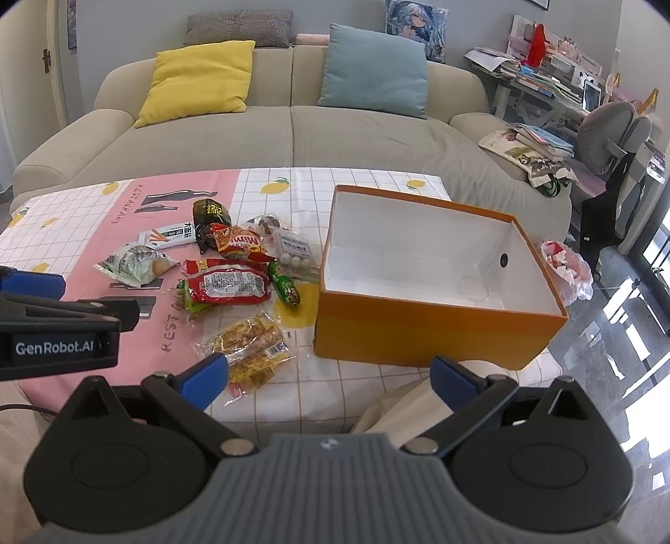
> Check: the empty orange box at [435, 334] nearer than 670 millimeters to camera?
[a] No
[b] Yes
b
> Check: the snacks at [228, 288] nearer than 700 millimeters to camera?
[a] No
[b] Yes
b
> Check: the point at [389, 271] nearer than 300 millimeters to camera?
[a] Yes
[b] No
b
